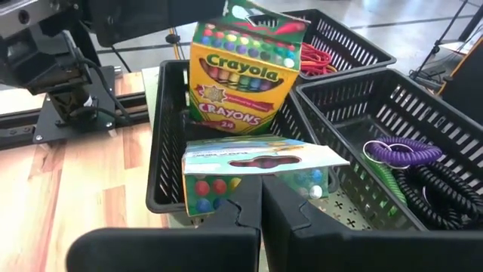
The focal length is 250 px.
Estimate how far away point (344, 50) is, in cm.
30.6
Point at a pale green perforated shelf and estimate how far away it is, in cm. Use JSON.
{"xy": [343, 205], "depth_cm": 19.2}
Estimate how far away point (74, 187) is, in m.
0.36
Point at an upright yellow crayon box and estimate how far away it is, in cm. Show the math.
Location: (241, 75)
Endpoints: (190, 50), (292, 84)
Size in pixels = √((292 - 190)² + (84 - 50)²) = 108 px
Actual size ≈ 7.3 cm
Depth = focal length · actual size / size in pixels = 250 · 7.3 / 108 = 16.9 cm
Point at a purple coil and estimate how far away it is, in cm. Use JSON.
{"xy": [395, 154], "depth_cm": 19.9}
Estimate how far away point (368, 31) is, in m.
2.93
